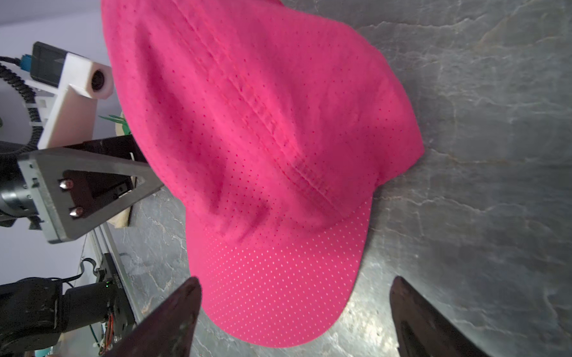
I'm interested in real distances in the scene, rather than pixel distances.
### Quick check: how far is the point at column 246, row 99 from the point at column 549, row 317? No need to be exact.
151 mm.

### How far does the point at column 156, row 17 lie from the point of view of this shot? No need to be exact.
74 mm.

### I'm trying to tell which is farther from the camera, the point at column 452, row 244 or the point at column 168, row 26.
The point at column 452, row 244.

### Between the point at column 379, row 259 and the point at column 376, row 94, which is nearer the lens?
The point at column 376, row 94.

### What's the depth to the point at column 549, row 317? No need to be exact.
90 mm.

### What depth would a depth sensor at the camera report for the point at column 246, row 99? No need to be exact.
78 mm.

